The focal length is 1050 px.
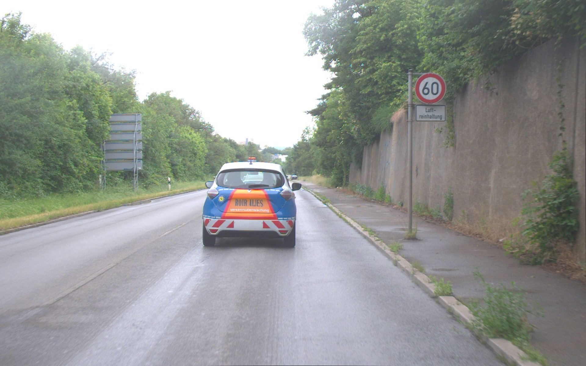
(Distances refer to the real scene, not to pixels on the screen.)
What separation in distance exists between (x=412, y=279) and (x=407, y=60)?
2797 cm

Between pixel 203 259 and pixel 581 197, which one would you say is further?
pixel 203 259

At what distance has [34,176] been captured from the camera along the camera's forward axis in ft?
149

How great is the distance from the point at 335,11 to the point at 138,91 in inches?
1197

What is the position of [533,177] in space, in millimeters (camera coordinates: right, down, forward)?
(4017, -30, 17350)

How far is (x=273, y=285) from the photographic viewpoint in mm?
13192

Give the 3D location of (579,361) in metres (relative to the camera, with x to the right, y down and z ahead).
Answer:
(2.15, 1.35, 7.79)

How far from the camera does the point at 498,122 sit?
20595 mm

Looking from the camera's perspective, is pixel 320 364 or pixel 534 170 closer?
pixel 320 364

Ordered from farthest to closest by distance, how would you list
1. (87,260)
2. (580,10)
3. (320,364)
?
(87,260), (580,10), (320,364)

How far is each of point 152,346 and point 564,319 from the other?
12.7 ft

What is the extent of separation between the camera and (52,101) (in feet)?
156

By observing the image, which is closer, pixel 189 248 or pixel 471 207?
pixel 189 248

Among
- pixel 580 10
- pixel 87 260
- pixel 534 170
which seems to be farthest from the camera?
pixel 534 170

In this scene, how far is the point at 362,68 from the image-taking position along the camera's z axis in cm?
4608

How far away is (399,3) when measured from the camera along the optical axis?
41760 mm

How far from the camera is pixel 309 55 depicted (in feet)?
162

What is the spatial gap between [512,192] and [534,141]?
1.79m

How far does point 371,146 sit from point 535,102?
3647cm

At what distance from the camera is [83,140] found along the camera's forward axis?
164 ft

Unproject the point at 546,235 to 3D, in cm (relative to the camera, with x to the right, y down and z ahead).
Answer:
(353, 77, 1447)

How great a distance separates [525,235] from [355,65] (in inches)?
1189

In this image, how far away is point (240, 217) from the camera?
710 inches
